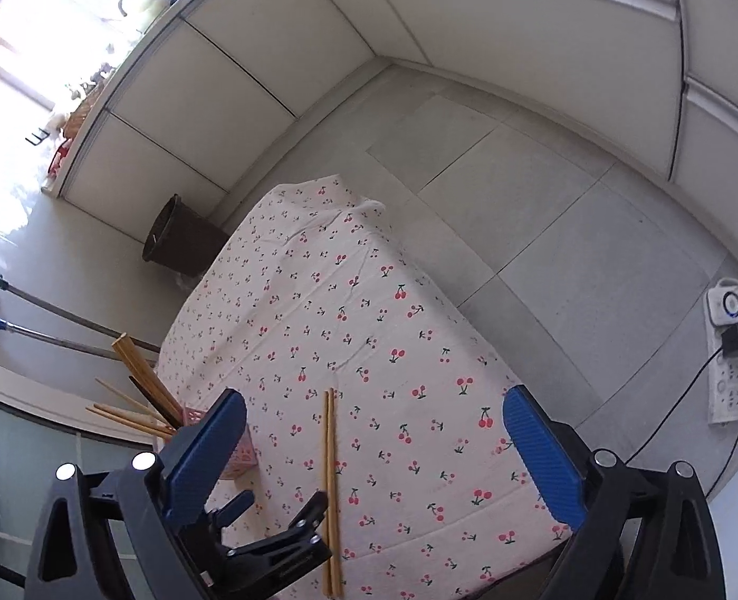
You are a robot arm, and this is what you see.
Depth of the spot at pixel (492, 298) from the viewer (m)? 0.545 metres.
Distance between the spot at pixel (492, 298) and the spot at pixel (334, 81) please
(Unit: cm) 102.3 centimetres.
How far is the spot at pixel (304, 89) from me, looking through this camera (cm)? 100.9 centimetres.
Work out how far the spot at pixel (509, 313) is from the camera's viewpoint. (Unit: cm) 51.9 centimetres.
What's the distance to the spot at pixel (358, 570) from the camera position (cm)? 23.8 centimetres.
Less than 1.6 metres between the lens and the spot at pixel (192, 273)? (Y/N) Y.
